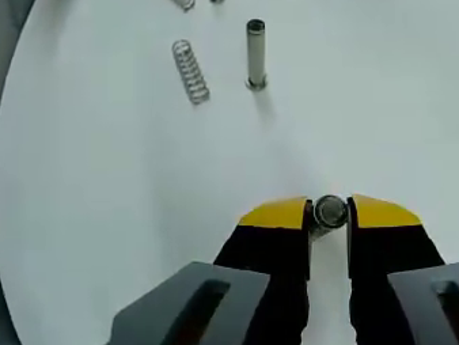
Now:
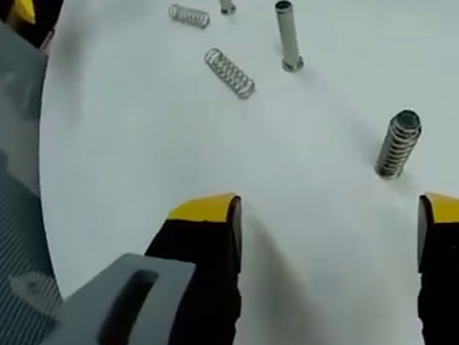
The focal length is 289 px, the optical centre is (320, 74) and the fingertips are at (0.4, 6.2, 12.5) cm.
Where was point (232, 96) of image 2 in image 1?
[185, 97]
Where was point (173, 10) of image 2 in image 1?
out of view
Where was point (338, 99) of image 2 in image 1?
[287, 136]
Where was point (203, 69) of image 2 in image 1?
[168, 58]
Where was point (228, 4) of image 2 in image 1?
out of view
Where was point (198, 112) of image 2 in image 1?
[149, 102]
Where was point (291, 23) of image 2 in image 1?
[261, 44]
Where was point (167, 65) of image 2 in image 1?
[138, 41]
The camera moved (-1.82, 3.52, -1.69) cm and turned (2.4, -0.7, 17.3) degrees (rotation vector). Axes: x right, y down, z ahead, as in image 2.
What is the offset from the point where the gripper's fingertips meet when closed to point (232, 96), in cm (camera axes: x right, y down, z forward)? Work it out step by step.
In image 1: (185, 97)
Lens distortion: significant, but it mostly cancels in the depth
With the camera's turn undone = (185, 97) rotated by (-2.4, 0.7, -17.3) degrees = (203, 148)
Parallax in y = 148 − 96 = 52 px
Pixels from centre = 148 − 74 = 74 px
Depth = (focal length × move down − pixels from centre × move ahead) / parallax = (289 × 3.52 − 74 × (-1.69)) / 52 = (1017.28 − (-125.06)) / 52 = 1142.34 / 52 = 22.0 cm
Right of the camera ≈ -6.9 cm
Down from the camera ≈ 1.7 cm
Offset = (right, down, depth) − fingertips = (-6.9, 1.7, 22.0) − (0.4, 6.2, 12.5) = (-7.3, -4.5, 9.5) cm
Between the fingers? no
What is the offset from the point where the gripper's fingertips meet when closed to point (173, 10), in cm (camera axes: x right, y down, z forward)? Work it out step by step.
In image 1: out of view, so can't triangulate
Depth ≈ 27.3 cm
Right of the camera ≈ -15.7 cm
Down from the camera ≈ -6.9 cm
Offset = (right, down, depth) − fingertips = (-15.7, -6.9, 27.3) − (0.4, 6.2, 12.5) = (-16.1, -13.1, 14.8) cm
Between the fingers? no
